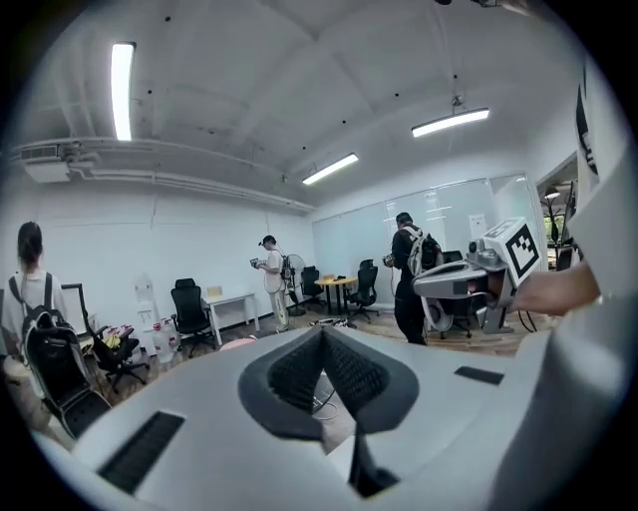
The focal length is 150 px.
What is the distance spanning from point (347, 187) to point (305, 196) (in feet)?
4.708

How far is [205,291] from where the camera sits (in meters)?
2.370

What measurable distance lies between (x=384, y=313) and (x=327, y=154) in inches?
143.94

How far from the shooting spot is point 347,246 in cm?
368.2

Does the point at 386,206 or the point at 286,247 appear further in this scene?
the point at 286,247

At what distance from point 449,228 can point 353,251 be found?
2117 millimetres

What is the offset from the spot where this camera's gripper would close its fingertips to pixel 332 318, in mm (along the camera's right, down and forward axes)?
(225, 1156, 2568)

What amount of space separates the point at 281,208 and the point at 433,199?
141.39 inches

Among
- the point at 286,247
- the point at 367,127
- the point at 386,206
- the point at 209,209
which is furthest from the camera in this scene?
the point at 286,247

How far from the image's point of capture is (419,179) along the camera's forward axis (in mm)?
2593

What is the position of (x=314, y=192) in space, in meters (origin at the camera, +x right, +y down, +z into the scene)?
(-0.162, -1.835, 4.233)

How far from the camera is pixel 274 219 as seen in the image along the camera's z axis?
3.730 m

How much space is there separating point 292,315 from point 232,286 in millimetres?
1451

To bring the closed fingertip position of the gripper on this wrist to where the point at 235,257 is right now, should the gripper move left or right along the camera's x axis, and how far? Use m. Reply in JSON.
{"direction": "left", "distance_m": 1.772}

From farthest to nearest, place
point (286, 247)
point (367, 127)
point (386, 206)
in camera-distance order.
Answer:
point (286, 247), point (386, 206), point (367, 127)

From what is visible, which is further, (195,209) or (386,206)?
(386,206)

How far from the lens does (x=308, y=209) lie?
402.7 cm

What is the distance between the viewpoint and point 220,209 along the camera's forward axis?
8.989 feet

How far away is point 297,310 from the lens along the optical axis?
3439mm

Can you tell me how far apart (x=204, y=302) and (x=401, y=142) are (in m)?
5.030

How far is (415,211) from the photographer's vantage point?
2.702m

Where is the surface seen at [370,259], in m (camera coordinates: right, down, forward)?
(0.905, 0.102, 2.623)

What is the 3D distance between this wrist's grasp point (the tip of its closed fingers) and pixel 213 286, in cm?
319.3

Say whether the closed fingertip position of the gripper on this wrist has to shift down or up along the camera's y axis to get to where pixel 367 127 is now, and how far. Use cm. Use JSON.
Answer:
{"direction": "up", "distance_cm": 233.8}

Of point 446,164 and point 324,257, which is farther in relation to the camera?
point 324,257

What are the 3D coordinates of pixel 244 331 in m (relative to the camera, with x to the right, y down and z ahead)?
(-1.451, 1.497, 2.537)

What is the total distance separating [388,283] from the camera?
10.149 ft
